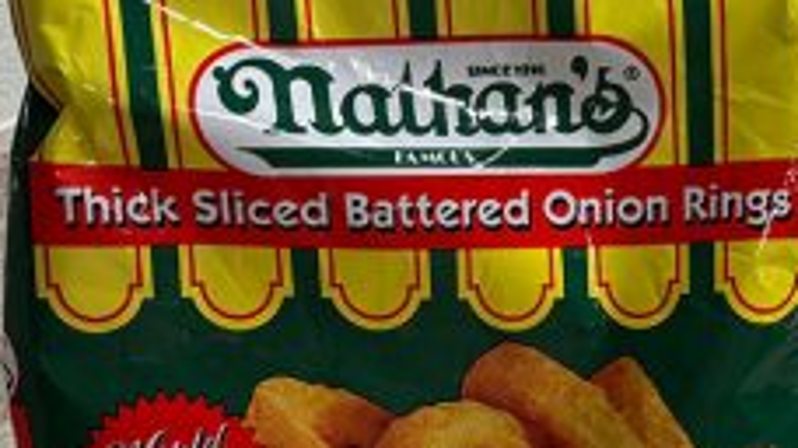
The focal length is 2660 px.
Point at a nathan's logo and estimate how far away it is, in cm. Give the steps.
Location: (428, 106)
Edges: (194, 110), (663, 103)
Apparent size = sqrt((663 - 194)^2 + (110 - 103)^2) = 469 px
Actual size ≈ 11.8 cm
Depth = focal length * actual size / apparent size = 2660 * 11.8 / 469 = 66.9 cm
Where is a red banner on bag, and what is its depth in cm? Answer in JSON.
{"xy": [428, 208], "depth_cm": 67.5}
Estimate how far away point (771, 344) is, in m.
0.703
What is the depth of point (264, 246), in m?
0.670
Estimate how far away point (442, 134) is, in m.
0.673
